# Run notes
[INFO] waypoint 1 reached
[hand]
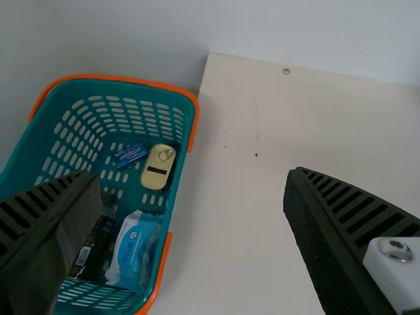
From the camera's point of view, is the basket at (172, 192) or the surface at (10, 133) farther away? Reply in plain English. The surface at (10, 133), it's more distant.
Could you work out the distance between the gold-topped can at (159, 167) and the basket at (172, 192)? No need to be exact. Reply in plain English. I get 19 cm.
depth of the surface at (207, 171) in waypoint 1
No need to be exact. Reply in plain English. 45 cm.
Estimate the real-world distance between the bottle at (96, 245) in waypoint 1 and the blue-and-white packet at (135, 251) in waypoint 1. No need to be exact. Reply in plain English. Around 8 cm.
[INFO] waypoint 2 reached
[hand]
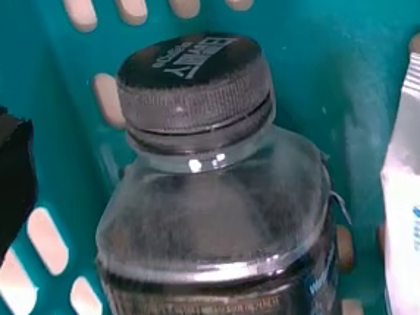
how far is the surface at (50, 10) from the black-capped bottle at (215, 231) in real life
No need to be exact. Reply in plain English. About 10 cm apart.
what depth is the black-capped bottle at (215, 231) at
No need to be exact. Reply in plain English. 15 cm or so.
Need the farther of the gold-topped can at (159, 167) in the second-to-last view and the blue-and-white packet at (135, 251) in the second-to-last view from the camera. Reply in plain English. It's the gold-topped can.
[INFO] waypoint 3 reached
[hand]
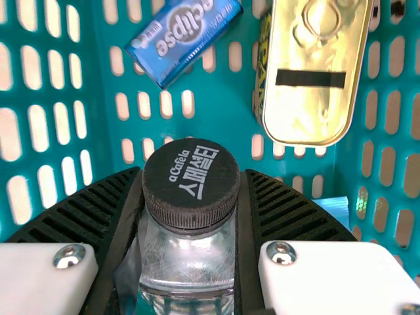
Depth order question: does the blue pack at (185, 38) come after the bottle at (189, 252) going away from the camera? yep
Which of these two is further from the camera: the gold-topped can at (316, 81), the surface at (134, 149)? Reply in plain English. Probably the surface at (134, 149).
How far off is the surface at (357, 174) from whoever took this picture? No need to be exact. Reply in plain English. I'd estimate 19 cm.
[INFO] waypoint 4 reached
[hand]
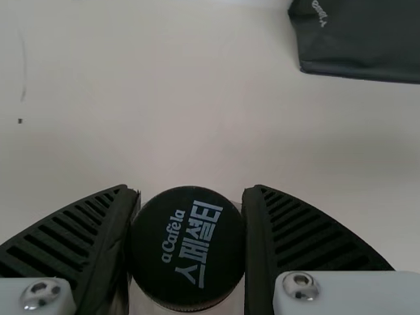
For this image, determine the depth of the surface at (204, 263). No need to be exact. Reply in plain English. I'd say 10 cm.
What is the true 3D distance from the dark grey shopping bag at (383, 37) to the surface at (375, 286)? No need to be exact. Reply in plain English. About 45 cm, straight-line.
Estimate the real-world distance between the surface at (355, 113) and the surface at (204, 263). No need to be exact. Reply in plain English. My estimate is 43 cm.
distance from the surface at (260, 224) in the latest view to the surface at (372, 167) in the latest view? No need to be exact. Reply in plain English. approx 38 cm
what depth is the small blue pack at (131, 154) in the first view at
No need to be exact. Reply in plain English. Somewhere near 58 cm.
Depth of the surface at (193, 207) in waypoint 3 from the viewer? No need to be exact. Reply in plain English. Depth: 9 cm.
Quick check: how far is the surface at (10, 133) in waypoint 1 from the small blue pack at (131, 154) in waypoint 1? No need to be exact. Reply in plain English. approx 23 cm
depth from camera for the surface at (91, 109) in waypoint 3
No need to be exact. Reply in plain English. The depth is 19 cm.
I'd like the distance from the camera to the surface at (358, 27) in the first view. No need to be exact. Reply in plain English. I'd say 45 cm.
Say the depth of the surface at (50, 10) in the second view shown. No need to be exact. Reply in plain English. Depth: 19 cm.
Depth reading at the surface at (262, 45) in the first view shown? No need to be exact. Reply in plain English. 52 cm.
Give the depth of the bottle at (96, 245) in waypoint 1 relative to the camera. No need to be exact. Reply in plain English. The depth is 47 cm.
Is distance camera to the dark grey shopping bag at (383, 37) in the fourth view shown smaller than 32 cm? nope
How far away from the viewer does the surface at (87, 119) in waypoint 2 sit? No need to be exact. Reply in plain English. 21 cm.
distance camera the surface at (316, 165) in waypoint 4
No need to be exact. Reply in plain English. It's roughly 40 cm from the lens.
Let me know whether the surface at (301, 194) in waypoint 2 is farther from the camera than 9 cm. yep
